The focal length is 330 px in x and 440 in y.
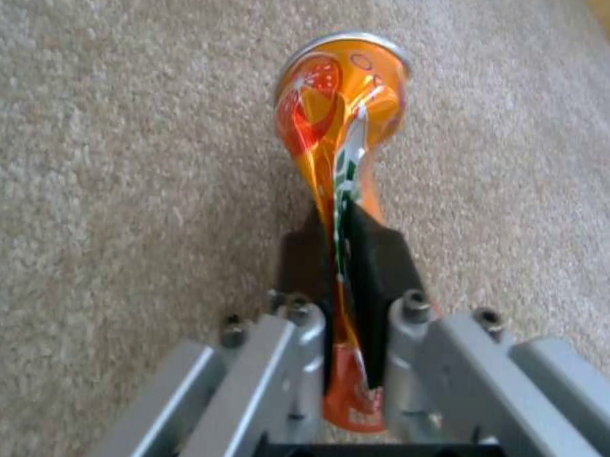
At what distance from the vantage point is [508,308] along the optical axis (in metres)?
0.225

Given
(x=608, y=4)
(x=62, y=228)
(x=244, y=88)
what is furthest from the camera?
(x=608, y=4)

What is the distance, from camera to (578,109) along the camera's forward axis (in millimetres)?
447

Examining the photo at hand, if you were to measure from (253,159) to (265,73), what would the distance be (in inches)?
2.06

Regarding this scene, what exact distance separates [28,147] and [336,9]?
8.72 inches

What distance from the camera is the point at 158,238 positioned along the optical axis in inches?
5.56

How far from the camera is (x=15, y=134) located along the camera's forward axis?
132 mm

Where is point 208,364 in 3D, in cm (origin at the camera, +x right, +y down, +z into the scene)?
(-2.2, 2.3, 7.6)

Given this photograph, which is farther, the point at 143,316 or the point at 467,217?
the point at 467,217

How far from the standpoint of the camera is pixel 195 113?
0.566 feet

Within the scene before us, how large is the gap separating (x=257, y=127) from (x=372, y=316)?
0.119m

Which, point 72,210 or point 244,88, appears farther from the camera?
point 244,88

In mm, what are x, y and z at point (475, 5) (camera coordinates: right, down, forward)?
(217, -213, 416)

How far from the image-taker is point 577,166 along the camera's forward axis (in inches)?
14.70

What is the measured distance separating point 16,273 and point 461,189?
26.3 cm

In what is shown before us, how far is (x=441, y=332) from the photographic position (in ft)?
0.259

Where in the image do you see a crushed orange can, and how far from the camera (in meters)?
[339, 120], 0.131 meters

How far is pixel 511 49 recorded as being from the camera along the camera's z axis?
0.417 meters
